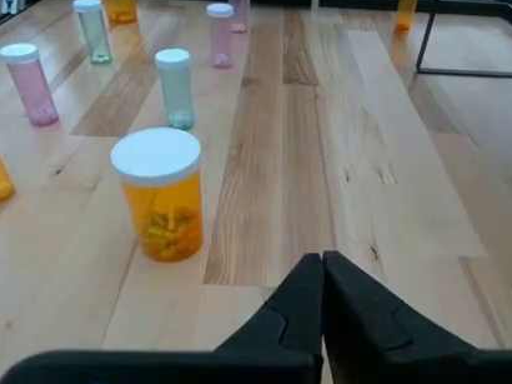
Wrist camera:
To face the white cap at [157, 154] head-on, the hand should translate 3.0 in to the left and 0.2 in up.
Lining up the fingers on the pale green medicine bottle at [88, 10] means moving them 8.2 in to the left and 3.6 in up.
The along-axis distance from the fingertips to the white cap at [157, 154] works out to 4.1 in.
